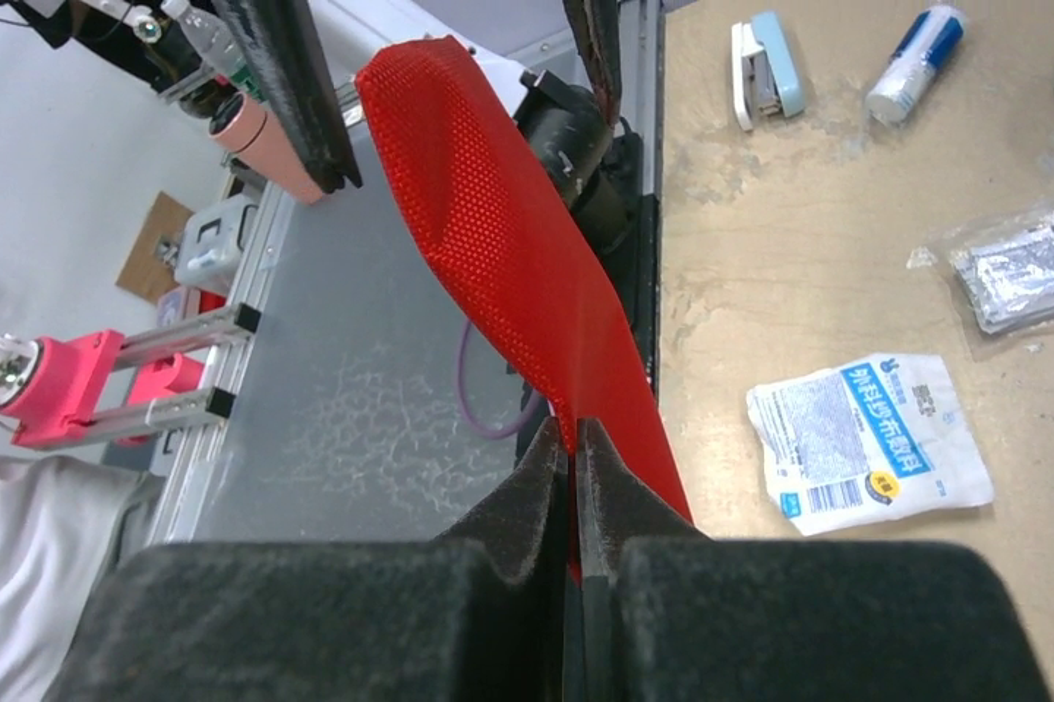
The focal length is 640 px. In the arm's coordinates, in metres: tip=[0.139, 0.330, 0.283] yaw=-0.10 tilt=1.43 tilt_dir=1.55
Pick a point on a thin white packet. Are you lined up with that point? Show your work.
Thin white packet: at (871, 459)
Spot straight below the gripper: (813, 592)
Error right in the picture ≈ 0.047 m
Error up in the picture ≈ 0.064 m
Picture right, in the arm's axes = (cos(yaw), sin(yaw)) = (cos(-0.10), sin(-0.10)) = (0.995, -0.100)
Picture up, in the arm's axes = (-sin(yaw), cos(yaw)) = (0.100, 0.995)
Move = error right × picture right + error up × picture up = 0.047 × (0.995, -0.100) + 0.064 × (0.100, 0.995) = (0.053, 0.059) m
Goal = tip + move = (0.139, 0.330) + (0.053, 0.059) = (0.192, 0.389) m
Distance to move = √(0.053² + 0.059²) = 0.079 m
Lined up (within 0.02 m)? 0.079 ≥ 0.02, so no
